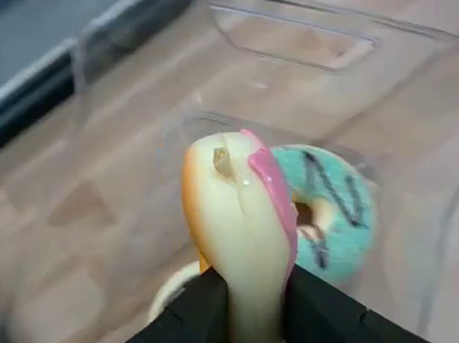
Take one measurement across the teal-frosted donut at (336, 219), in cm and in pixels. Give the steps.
True span: about 7.3 cm
Edges: (318, 147), (347, 278)
Apparent span = sqrt((347 - 318)^2 + (278 - 147)^2) = 134 px
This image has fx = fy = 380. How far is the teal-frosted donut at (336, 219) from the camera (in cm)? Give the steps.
Depth = focal length * true span / apparent span = 380 * 7.3 / 134 = 20.7 cm
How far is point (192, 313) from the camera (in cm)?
7.2
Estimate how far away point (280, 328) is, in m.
0.094
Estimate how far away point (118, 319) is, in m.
0.239
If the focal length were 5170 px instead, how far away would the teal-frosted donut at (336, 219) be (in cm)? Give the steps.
Depth = focal length * true span / apparent span = 5170 * 7.3 / 134 = 281.6 cm
